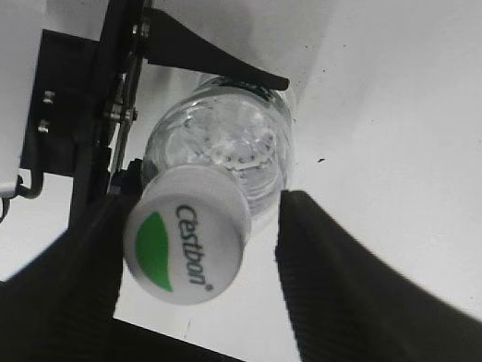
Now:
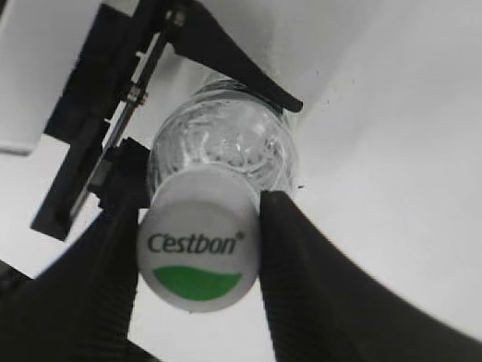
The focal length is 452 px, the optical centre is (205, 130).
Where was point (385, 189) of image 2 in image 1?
[405, 147]
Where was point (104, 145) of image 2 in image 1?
[110, 170]
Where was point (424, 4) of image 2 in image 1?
out of view
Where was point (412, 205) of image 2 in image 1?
[437, 157]
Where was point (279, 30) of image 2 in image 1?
[256, 18]
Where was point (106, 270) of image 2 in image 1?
on the gripper
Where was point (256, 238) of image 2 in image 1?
moved
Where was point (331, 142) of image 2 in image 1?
[338, 114]
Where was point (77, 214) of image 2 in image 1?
hidden
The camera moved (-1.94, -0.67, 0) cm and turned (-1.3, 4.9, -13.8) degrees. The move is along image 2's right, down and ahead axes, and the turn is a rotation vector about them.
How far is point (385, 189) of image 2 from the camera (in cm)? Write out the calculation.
In image 1: (405, 147)
Lens distortion: small
Without the rotation = (405, 147) rotated by (1.3, -4.9, 13.8) degrees = (352, 178)
Shift in x = 352 − 385 = -33 px
Pixels from centre = 352 − 205 = 147 px
Depth = (focal length × move right − pixels from centre × move ahead) ÷ shift = (452 × (-1.94) − 147 × 0) ÷ (-33) = (-876.88 − 0) ÷ (-33) = -876.88 ÷ (-33) = 26.6 cm
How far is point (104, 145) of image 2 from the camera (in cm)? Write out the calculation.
In image 1: (110, 170)
Lens distortion: small
Without the rotation = (110, 170) rotated by (1.3, -4.9, 13.8) degrees = (64, 132)
Shift in x = 64 − 104 = -40 px
Pixels from centre = 64 − 205 = -141 px
Depth = (focal length × move right − pixels from centre × move ahead) ÷ shift = (452 × (-1.94) − (-141) × 0) ÷ (-40) = (-876.88 − 0) ÷ (-40) = -876.88 ÷ (-40) = 21.9 cm
